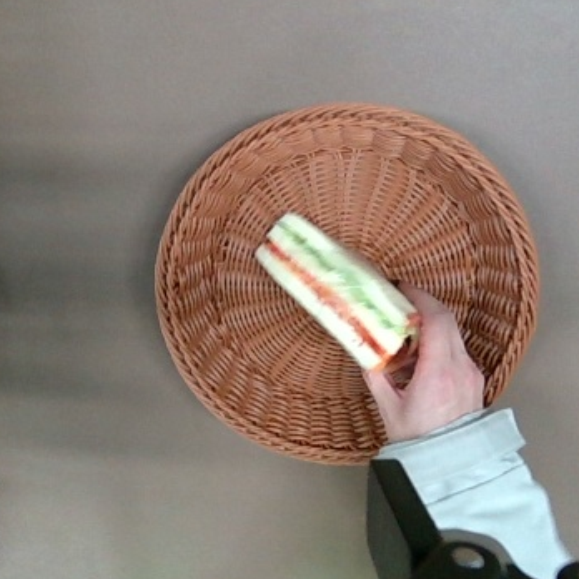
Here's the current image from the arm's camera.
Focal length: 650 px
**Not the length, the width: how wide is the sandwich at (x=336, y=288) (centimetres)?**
5.4 cm.

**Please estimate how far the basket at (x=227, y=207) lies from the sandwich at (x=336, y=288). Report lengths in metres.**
0.119 m.

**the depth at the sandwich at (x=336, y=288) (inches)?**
18.3 in.

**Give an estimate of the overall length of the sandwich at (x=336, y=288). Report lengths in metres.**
0.144 m.

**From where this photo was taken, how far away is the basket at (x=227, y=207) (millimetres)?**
524 mm.

